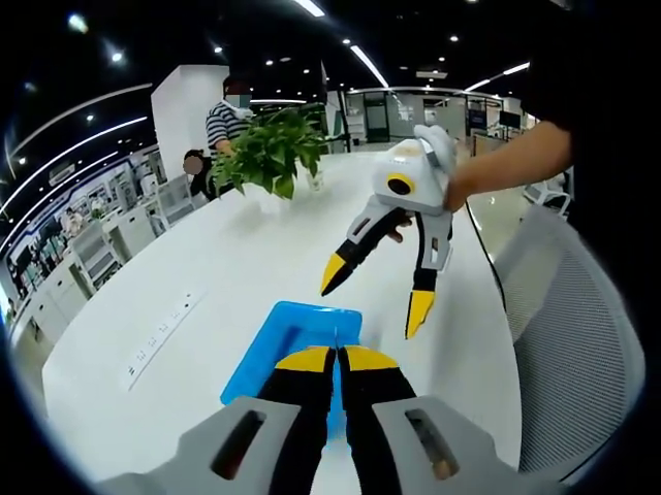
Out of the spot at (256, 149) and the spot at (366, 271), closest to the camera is the spot at (366, 271).
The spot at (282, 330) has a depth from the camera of twenty-nine centimetres.
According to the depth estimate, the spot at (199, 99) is two hundred fifteen centimetres from the camera.
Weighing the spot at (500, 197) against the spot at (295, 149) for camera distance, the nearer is the spot at (295, 149).
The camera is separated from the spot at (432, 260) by twenty centimetres.
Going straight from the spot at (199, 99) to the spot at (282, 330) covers three hundred forty-nine centimetres.
